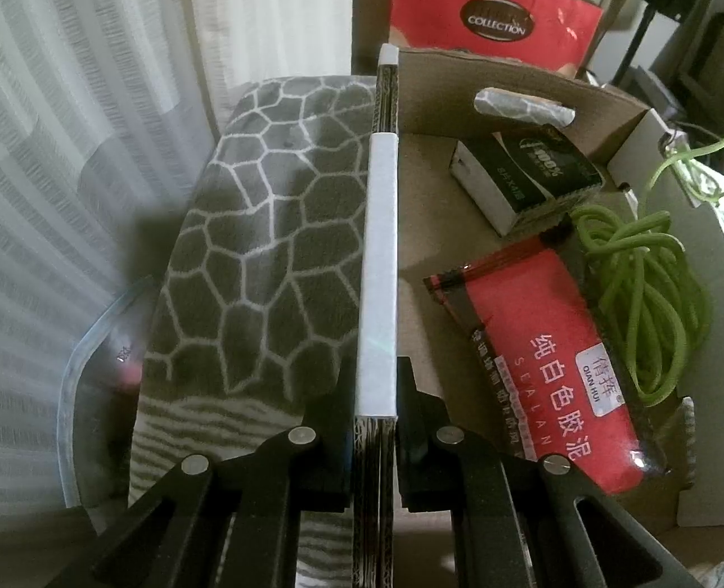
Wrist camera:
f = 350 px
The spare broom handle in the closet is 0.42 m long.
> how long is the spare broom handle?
The spare broom handle is 0.42 m long.
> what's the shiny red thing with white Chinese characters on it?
a packet of sealant
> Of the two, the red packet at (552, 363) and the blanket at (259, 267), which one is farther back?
The blanket is more distant.
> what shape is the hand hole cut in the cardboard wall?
It's an elongated slot with rounded ends.
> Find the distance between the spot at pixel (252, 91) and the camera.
I'd estimate 221 millimeters.
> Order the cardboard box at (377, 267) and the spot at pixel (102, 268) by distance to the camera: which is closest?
That's the cardboard box at (377, 267).
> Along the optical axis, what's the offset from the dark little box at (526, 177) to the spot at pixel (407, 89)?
About 23 millimeters further away.
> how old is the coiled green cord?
Can't tell the cord's age from a photo.
